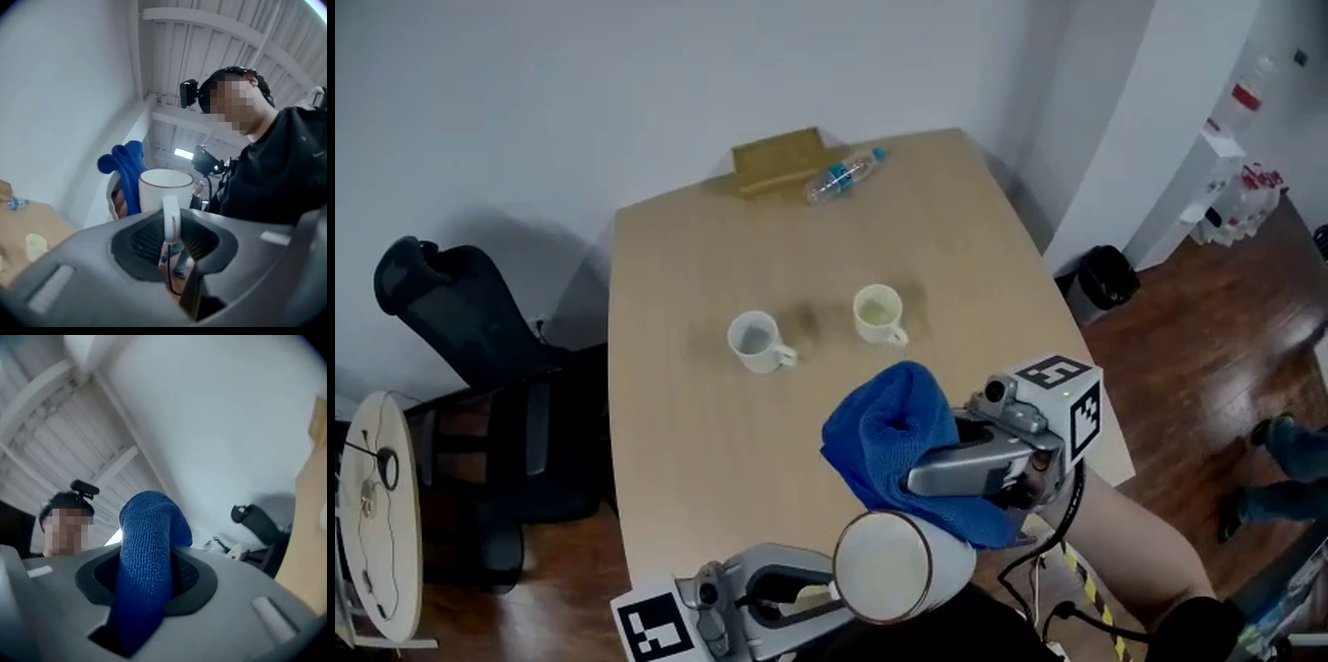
<question>Pixel <152, 444> and pixel <112, 510>: which of them is farther from the lens?</question>
<answer>Pixel <112, 510></answer>
<question>pixel <150, 487> or pixel <73, 470> nearer to camera</question>
<answer>Pixel <73, 470></answer>
<question>is pixel <188, 418> behind pixel <105, 412> depth-wise
Answer yes or no.</question>
<answer>No</answer>
<question>Tell me how far into the scene pixel <150, 443> sits, measured from the camera. Report lengths in metres. A rough figure will do.</question>
<answer>Roughly 1.3 metres</answer>
<question>what's the real distance pixel <152, 444> to pixel <150, 487>
Report lengths in metres. A rough figure will do.</question>
<answer>Roughly 1.2 metres</answer>
